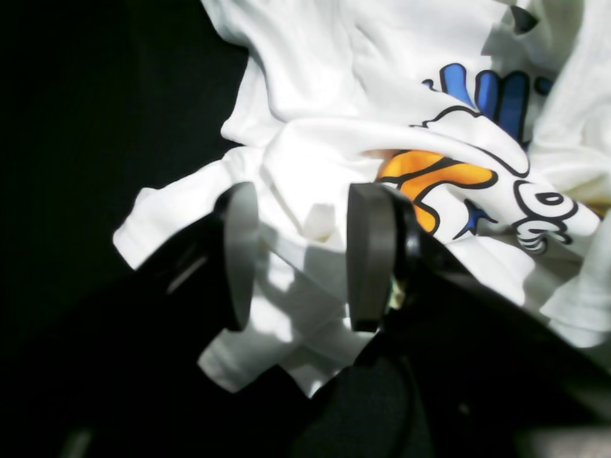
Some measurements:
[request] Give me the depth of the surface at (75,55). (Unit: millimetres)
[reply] 272 millimetres
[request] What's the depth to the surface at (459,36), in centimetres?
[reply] 21.5 centimetres
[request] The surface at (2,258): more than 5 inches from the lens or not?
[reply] Yes
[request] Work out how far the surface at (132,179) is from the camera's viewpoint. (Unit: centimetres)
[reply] 24.5 centimetres
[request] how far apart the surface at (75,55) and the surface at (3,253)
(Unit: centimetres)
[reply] 15.9 centimetres
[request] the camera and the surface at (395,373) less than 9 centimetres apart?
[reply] No
